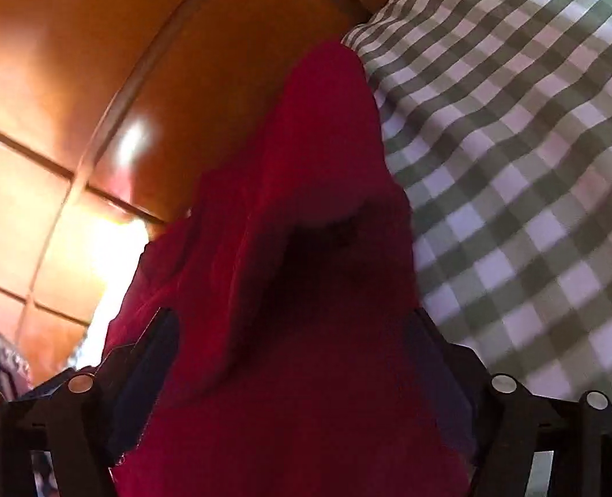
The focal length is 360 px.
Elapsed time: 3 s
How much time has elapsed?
3 seconds

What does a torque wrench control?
How tightly a bolt is turned

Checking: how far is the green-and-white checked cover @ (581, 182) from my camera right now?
Roughly 5 inches.

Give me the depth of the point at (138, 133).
Roughly 16 inches.

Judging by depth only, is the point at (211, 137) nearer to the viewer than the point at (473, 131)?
No.

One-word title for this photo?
Fabric

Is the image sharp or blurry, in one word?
Blurry

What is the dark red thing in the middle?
It is a crumpled piece of red cloth.

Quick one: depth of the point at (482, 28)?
Roughly 7 inches.

